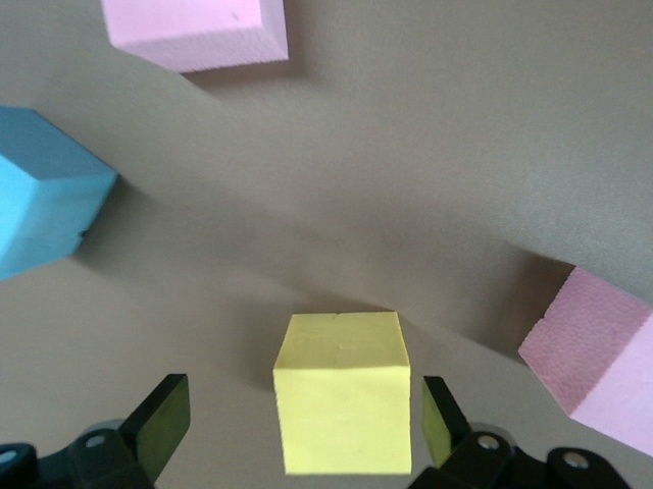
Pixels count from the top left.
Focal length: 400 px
The pink cube at (x=588, y=350) is to the right of the end effector, true?
A: No
B: Yes
Answer: B
hmm, the block at (x=341, y=367)... left of my hand or right?
A: right
B: left
Answer: A
To aim straight at the block at (x=341, y=367), how far up or down in the gripper's frame should the gripper travel (centimeters)?
Answer: up: 0.8 cm
How far does the block at (x=341, y=367) lie from the point of view of this shot?
A: 17.8 cm
B: 9.1 cm
Answer: A
Would the hand remain short of the pink cube at (x=588, y=350) following a 5 cm forward move along its axis?
A: No
B: Yes
Answer: A
In the gripper's camera frame: up or down to point at the pink cube at (x=588, y=350)?
A: down
B: up
Answer: B
